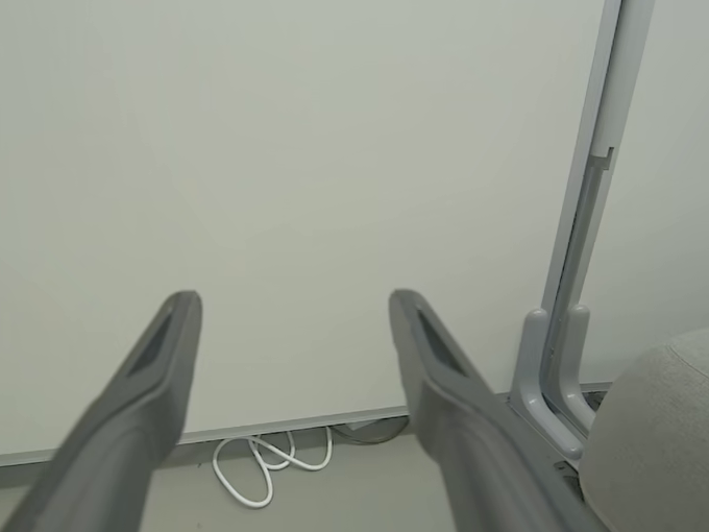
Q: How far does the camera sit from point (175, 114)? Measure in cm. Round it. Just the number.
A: 59
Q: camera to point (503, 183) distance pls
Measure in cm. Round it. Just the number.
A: 75
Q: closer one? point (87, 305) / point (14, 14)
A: point (14, 14)
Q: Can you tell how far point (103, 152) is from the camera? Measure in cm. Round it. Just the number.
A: 59
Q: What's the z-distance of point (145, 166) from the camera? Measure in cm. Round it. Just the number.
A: 61
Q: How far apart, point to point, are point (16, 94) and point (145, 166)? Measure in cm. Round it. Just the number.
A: 16
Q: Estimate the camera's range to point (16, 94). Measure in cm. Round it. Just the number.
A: 54
